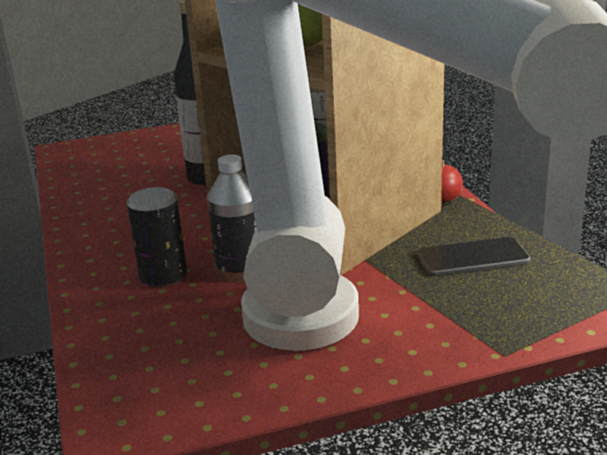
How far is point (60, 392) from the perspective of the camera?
94.7 centimetres

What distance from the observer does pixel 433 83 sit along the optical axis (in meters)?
1.18

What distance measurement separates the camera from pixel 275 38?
2.805 feet

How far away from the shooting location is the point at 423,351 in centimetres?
97.8

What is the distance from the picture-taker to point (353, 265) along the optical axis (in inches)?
45.48

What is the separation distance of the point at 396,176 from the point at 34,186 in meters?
1.36

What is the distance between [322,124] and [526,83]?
47.1 centimetres

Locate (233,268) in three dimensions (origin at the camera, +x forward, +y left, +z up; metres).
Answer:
(1.130, 0.094, -0.054)

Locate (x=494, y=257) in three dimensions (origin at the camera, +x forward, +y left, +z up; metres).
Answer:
(1.143, -0.258, -0.041)

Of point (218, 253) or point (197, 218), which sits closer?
point (218, 253)

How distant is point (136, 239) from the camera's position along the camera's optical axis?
1110 mm

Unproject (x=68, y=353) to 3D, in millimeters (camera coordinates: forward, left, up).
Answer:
(1013, 281, -151)

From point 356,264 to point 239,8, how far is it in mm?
441

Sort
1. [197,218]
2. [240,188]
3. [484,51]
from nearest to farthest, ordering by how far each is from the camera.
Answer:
[484,51]
[240,188]
[197,218]

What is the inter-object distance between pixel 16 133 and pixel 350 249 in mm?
1313

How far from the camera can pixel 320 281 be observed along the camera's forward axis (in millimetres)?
955

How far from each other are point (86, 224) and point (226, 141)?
0.27m

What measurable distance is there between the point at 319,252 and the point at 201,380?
19.7 cm

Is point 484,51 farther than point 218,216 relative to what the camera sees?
No

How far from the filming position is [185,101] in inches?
53.94

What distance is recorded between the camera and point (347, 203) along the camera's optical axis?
1107 millimetres

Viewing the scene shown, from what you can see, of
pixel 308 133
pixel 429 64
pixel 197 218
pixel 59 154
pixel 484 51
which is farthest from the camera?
pixel 59 154
